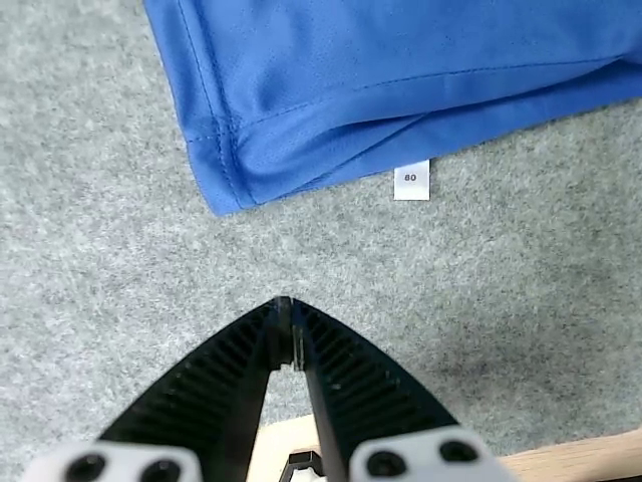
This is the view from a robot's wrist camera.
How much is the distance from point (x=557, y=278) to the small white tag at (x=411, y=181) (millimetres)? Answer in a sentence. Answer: Measured in 3D, the distance from point (x=557, y=278) to the small white tag at (x=411, y=181) is 80 millimetres.
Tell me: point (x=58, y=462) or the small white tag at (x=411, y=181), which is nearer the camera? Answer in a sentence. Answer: In the depth comparison of point (x=58, y=462) and the small white tag at (x=411, y=181), the closer one is point (x=58, y=462).
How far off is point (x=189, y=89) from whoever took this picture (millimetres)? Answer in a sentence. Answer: Point (x=189, y=89) sits 175 millimetres from the camera.
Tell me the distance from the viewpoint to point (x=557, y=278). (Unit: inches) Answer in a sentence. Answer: In this image, the depth of point (x=557, y=278) is roughly 8.0 inches.
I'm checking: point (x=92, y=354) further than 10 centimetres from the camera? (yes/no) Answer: Yes
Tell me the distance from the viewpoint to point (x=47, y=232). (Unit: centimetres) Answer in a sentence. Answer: Point (x=47, y=232) appears at a camera distance of 20.3 centimetres.
